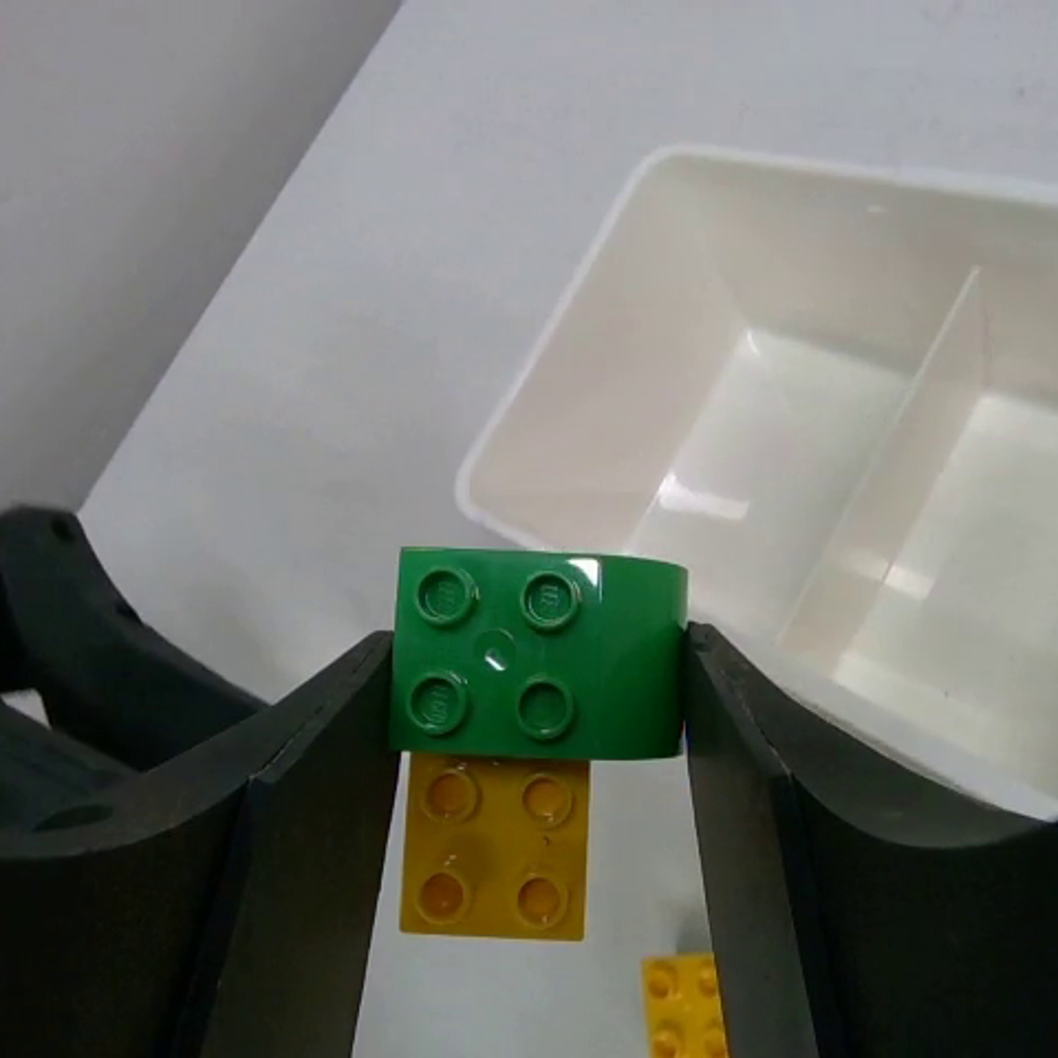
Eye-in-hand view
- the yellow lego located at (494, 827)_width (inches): 1
